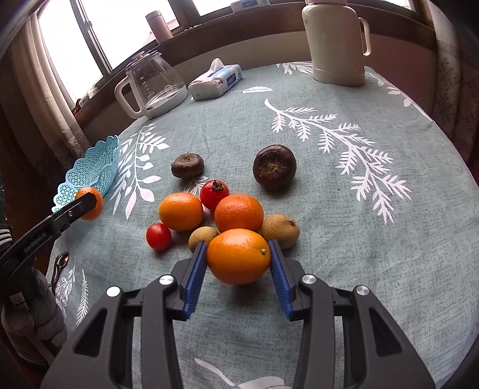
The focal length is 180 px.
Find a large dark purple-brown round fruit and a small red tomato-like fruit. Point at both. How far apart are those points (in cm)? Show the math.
Large dark purple-brown round fruit: at (275, 164), depth ≈ 16.5 cm
Small red tomato-like fruit: at (215, 191), depth ≈ 16.6 cm
Difference across the image ≈ 6.0 cm
Depth difference = 16.6 - 16.5 = 0.1 cm
Straight-line distance = sqrt(difference across the image^2 + depth difference^2) = sqrt(6.0^2 + 0.1^2) = 6.0 cm
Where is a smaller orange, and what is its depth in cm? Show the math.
Location: (180, 211)
Edges: (179, 192), (182, 231)
Apparent size = sqrt((182 - 179)^2 + (231 - 192)^2) = 39 px
Physical size ≈ 3.6 cm
Distance from the camera = focal length * physical size / apparent size = 180 * 3.6 / 39 = 16.6 cm
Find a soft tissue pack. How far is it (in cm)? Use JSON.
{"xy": [213, 83], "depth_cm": 36.2}
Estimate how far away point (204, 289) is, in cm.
13.0
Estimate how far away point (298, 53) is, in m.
0.46
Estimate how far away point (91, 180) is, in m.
0.34
